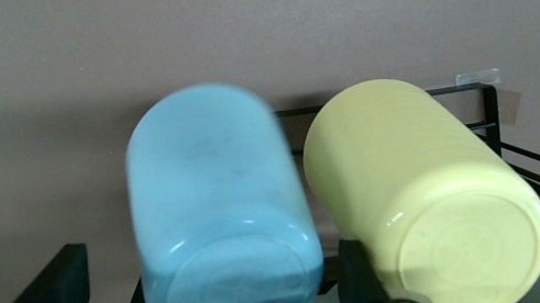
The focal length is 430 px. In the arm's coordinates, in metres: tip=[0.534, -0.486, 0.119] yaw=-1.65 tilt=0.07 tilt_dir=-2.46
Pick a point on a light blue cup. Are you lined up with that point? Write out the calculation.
Light blue cup: at (228, 240)
Spot straight below the gripper: (215, 250)
Gap right in the picture ≈ 0.005 m
Gap up in the picture ≈ 0.018 m
Picture right, in the arm's axes = (cos(yaw), sin(yaw)) = (cos(-1.65), sin(-1.65)) = (-0.079, -0.997)
Picture up, in the arm's axes = (-sin(yaw), cos(yaw)) = (0.997, -0.079)
Move = gap right × picture right + gap up × picture up = 0.005 × (-0.079, -0.997) + 0.018 × (0.997, -0.079) = (0.018, -0.006) m
New position = tip + move = (0.534, -0.486) + (0.018, -0.006) = (0.552, -0.492) m
Distance to move = √(0.018² + (-0.006)²) = 0.019 m
Lined up (within 0.02 m)? 0.019 < 0.02, so yes
